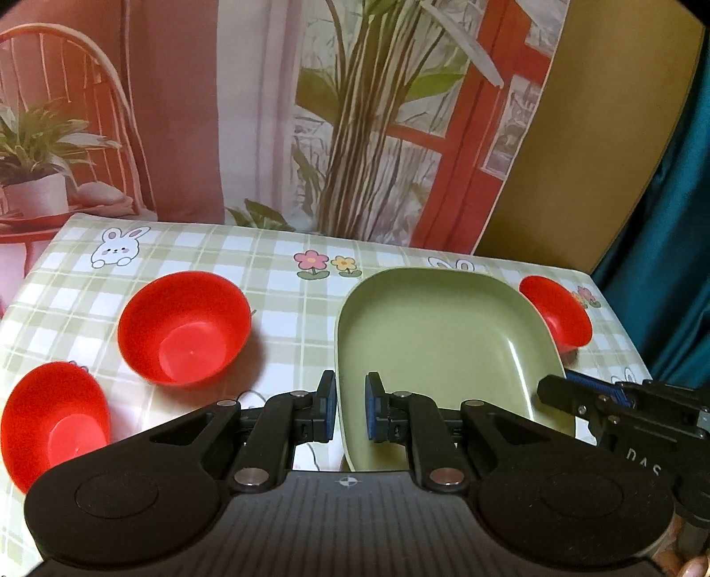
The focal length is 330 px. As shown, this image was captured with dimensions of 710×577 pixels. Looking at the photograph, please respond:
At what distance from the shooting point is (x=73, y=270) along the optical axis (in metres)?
0.279

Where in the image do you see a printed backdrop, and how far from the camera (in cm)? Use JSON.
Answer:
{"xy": [356, 134], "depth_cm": 34.3}

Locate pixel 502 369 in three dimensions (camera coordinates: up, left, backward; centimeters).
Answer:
(-4.3, -9.2, -18.6)

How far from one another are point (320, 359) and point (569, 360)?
1.011 feet

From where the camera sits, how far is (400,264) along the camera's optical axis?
407 mm

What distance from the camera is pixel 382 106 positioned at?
0.316m

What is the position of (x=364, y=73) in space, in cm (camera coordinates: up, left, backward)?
(23.2, -1.2, -28.3)

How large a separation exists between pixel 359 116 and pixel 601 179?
1.254ft

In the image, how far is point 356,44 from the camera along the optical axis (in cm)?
25.5

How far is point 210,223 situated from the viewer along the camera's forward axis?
1.386ft

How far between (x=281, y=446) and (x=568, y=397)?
154 mm

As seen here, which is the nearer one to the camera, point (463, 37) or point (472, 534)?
point (472, 534)

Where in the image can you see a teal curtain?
(679,221)

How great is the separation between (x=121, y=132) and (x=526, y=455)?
43.7cm

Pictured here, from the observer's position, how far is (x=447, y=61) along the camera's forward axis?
0.900ft

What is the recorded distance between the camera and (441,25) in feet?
0.784

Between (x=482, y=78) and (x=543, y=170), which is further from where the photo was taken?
(x=543, y=170)

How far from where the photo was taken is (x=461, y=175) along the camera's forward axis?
39.2 cm

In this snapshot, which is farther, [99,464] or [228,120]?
[228,120]
